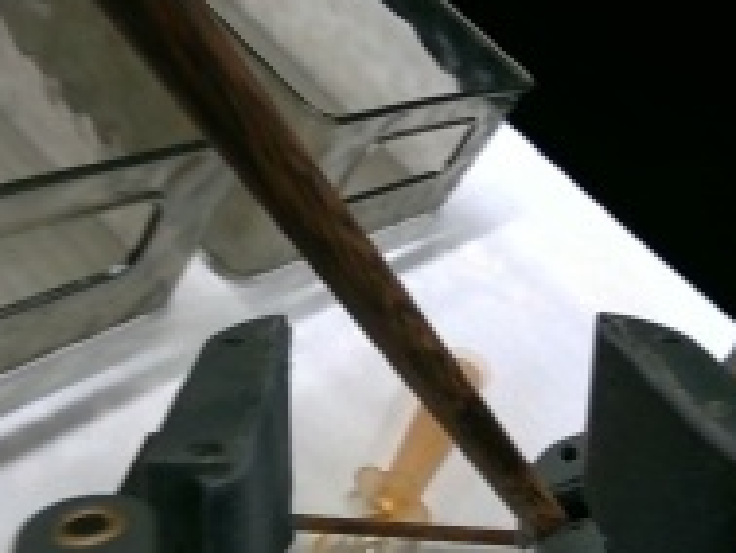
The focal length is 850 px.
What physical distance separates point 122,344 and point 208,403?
0.190 meters

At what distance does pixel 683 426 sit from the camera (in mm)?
78

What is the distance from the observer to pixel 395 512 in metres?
0.260

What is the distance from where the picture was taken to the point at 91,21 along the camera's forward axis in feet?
0.890

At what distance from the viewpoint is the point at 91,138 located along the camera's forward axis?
28.6 centimetres

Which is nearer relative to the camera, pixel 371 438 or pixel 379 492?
pixel 379 492

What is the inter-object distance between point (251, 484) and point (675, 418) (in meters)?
0.040

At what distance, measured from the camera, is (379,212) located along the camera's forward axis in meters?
0.359

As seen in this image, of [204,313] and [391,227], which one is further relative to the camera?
[391,227]

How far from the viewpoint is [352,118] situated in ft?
0.899

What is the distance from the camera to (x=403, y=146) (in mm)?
326

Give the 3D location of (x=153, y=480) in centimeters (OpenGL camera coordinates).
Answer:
(-1.9, -1.8, -7.2)

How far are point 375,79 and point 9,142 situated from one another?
0.609ft

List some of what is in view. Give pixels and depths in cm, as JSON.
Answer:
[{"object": "chopstick", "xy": [231, 91], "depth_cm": 6.2}, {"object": "small amber plastic spoon", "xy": [418, 449], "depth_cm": 28.0}]

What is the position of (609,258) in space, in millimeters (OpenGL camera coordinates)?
(135, 9, -473)

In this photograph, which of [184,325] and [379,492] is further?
[184,325]

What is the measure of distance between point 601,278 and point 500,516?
198mm

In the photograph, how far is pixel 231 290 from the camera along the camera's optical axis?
30.5cm
